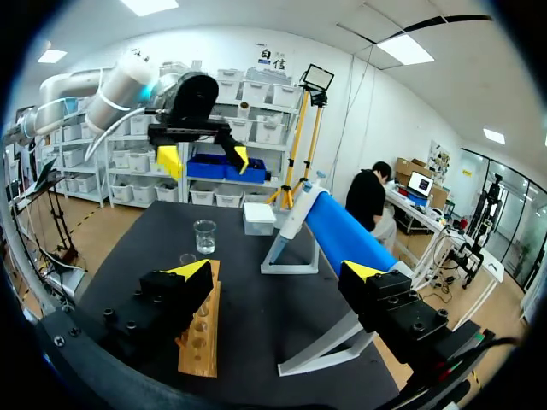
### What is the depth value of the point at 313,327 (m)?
The depth is 0.3 m.

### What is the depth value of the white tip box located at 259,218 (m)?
The depth is 0.6 m.

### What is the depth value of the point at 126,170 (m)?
The depth is 1.6 m.

